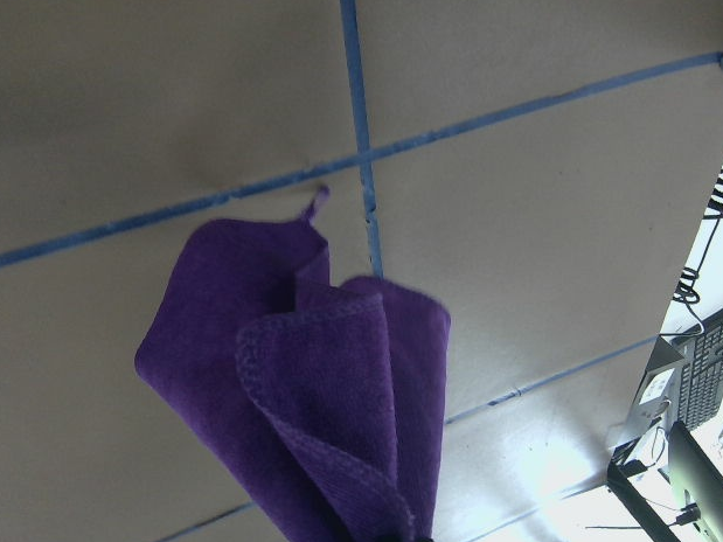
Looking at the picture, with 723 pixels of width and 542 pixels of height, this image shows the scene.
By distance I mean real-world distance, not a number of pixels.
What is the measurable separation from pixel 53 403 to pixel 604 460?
91.3 cm

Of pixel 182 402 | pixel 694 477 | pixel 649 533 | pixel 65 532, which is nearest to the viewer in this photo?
pixel 182 402

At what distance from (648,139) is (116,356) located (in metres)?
0.515

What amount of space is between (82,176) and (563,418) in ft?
2.389

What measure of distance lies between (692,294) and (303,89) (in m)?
0.697

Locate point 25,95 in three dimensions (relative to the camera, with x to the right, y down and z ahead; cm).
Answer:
(-18.9, -9.9, 30.6)

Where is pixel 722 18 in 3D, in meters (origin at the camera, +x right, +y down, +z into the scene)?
(0.308, -0.216, 0.459)

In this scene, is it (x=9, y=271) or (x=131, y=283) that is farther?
(x=131, y=283)

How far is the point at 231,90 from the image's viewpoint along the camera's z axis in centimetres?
34.7

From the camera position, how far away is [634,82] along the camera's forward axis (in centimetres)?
46.6

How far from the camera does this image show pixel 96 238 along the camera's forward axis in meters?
0.372

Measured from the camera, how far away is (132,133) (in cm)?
34.0

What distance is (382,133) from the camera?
16.01 inches

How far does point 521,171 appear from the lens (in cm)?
48.0

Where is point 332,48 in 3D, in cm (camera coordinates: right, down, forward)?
(-1.9, -14.4, 35.5)

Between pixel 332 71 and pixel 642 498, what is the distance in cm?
107.1

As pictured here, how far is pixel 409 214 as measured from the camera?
46.3 cm

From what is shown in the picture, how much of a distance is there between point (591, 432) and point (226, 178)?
0.765 metres

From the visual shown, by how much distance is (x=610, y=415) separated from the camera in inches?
34.27

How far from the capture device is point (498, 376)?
0.671 metres

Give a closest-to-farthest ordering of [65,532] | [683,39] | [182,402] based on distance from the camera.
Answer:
[182,402], [683,39], [65,532]

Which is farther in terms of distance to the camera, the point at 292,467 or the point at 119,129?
the point at 119,129

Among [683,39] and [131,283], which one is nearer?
[131,283]
